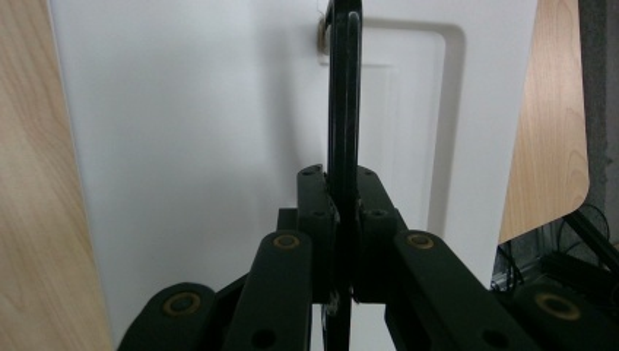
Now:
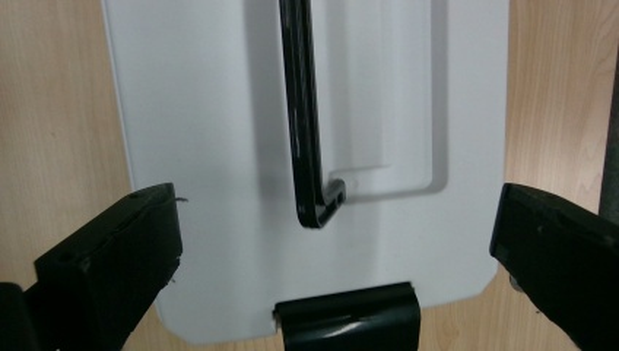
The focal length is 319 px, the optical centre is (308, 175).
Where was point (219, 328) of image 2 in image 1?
out of view
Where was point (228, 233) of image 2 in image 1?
out of view
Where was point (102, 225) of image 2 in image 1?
on the gripper
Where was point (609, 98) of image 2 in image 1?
out of view
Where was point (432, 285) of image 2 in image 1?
out of view
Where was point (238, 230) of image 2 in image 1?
out of view
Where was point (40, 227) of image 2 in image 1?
out of view
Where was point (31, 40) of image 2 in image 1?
out of view
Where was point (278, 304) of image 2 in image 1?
out of view
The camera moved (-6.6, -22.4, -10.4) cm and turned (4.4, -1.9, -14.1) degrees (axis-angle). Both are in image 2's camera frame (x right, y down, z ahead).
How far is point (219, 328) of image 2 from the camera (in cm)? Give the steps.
Match in image 1: out of view, so can't triangulate
Estimated depth: about 14.5 cm
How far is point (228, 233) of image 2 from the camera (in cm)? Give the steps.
Match in image 1: out of view, so can't triangulate
Estimated depth: about 13.8 cm
